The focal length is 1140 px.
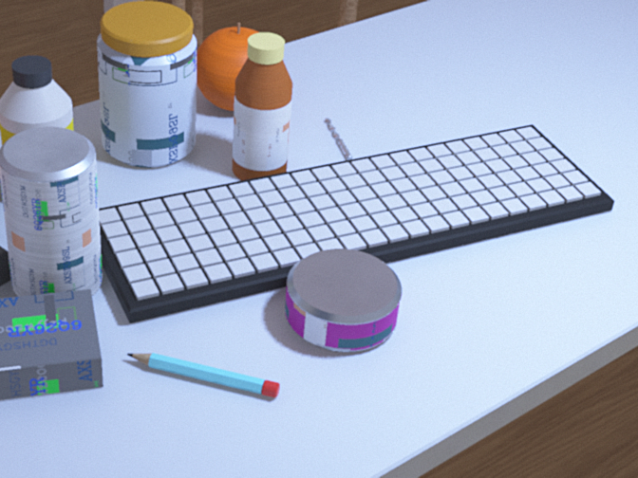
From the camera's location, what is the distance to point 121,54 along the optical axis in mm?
932

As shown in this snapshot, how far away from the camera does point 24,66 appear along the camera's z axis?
886 mm

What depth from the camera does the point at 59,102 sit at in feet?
2.955

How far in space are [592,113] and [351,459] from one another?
20.82 inches

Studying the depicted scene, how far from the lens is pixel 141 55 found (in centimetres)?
92.7

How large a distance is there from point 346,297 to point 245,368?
8.8 cm

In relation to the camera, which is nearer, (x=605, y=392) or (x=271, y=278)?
(x=271, y=278)

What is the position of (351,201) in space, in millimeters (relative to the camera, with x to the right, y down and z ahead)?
(27, -31, 950)

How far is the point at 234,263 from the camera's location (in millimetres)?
874

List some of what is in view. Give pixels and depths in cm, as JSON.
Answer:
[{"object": "can", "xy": [50, 211], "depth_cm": 78.4}, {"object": "bottle", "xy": [262, 110], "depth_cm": 94.3}]

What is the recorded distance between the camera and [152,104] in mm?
952

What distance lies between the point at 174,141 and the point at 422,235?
0.756 feet

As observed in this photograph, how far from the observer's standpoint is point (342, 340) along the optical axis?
818 mm

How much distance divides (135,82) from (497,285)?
337mm

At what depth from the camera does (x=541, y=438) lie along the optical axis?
6.701ft

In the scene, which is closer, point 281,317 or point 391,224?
point 281,317

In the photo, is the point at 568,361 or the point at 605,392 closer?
the point at 568,361

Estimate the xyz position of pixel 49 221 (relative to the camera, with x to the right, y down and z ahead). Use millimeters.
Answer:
(-185, -12, 788)
